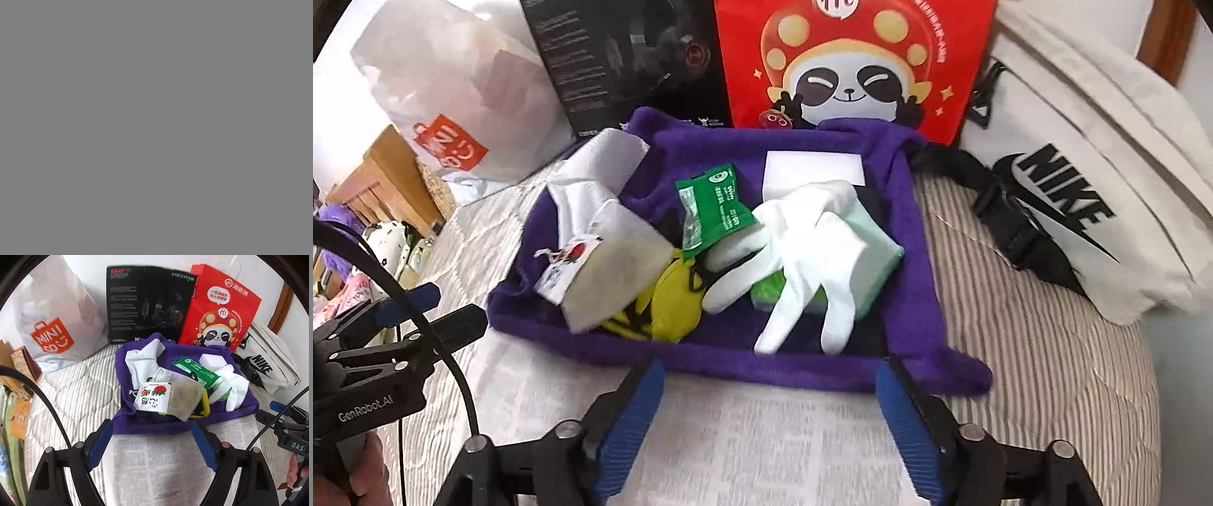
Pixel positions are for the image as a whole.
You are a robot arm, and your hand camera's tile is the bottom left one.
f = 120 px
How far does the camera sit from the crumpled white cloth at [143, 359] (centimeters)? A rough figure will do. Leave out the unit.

23

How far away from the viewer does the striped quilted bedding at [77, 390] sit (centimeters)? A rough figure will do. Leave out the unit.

23

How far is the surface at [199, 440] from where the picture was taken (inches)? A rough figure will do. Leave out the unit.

3

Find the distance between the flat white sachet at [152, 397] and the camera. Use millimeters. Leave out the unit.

215

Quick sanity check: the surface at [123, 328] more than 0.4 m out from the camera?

no

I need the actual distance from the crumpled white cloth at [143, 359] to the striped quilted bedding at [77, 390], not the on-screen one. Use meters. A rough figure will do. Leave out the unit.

0.17

